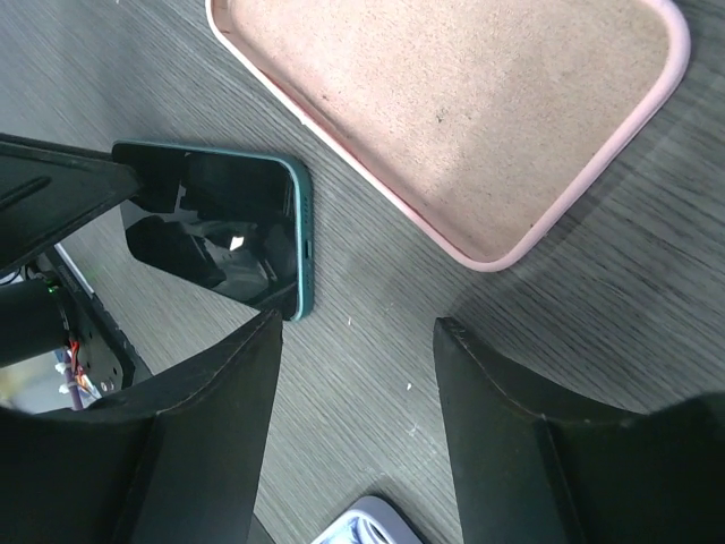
<question>Range to the spot at pixel [76, 170]?</question>
<answer>The spot at pixel [76, 170] sits about 8 inches away.</answer>
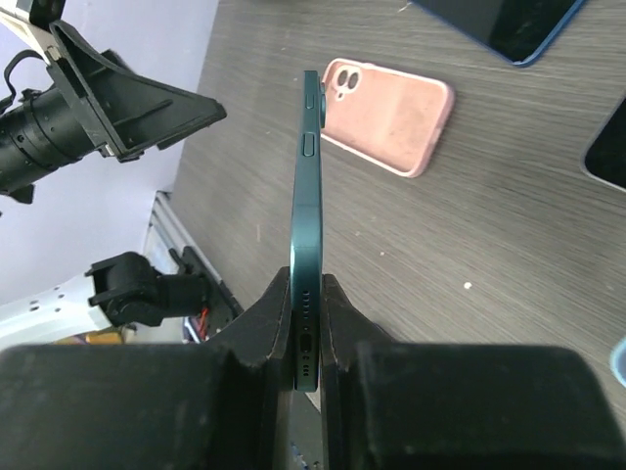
<question>Range to the spot at pixel [41, 36]?</question>
<answer>The spot at pixel [41, 36] sits about 11 inches away.</answer>
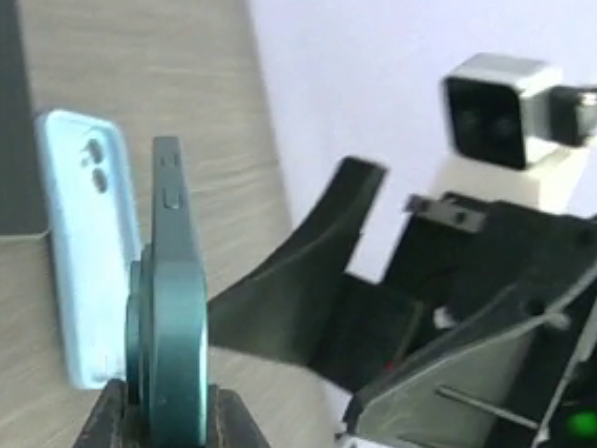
<question>Range to the spot at pixel [528, 396]?</question>
<answer>The spot at pixel [528, 396] sits about 12 inches away.</answer>
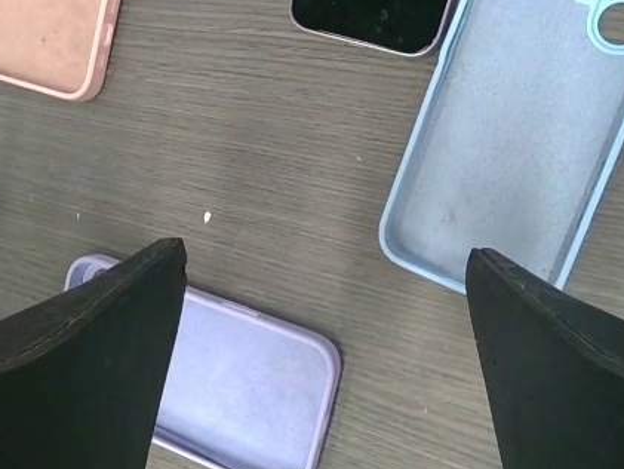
<question>Range to the spot at pixel [338, 189]?</question>
<answer>The spot at pixel [338, 189] sits about 10 inches away.</answer>
